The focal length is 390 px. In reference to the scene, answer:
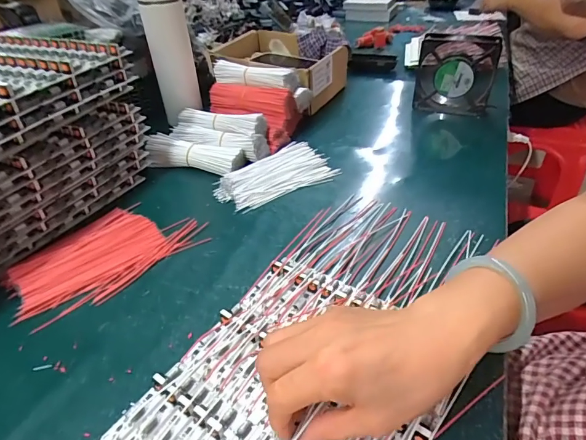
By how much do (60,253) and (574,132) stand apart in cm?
133.2

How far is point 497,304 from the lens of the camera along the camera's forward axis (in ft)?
0.84

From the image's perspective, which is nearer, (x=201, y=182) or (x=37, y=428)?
(x=37, y=428)

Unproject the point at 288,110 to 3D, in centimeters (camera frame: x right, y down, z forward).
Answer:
(-0.6, -17.1, 60.5)

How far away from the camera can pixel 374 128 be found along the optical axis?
0.65 meters

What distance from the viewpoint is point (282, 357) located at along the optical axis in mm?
252

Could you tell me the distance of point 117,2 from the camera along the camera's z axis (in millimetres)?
580

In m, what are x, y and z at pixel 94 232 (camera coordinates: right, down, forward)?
(-0.231, 0.014, 0.449)

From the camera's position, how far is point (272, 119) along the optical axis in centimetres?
60.7

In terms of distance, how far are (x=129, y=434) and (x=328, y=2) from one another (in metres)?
1.53

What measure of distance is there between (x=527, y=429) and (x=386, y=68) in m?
0.70

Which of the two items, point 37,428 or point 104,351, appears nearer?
point 37,428

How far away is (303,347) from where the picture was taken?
0.801ft

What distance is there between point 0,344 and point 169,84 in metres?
0.49

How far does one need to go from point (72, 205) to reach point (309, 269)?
30.2cm

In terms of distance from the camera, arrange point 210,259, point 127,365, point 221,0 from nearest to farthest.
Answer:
point 127,365 < point 210,259 < point 221,0

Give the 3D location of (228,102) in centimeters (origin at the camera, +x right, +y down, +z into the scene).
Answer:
(-10.7, -19.3, 63.8)

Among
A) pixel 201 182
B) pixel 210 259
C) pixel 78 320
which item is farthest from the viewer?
pixel 201 182

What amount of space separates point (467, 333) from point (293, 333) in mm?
110

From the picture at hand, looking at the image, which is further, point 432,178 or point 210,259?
point 432,178

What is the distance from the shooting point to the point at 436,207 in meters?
0.47

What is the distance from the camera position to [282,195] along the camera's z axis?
0.51 meters

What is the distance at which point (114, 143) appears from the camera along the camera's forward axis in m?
0.49
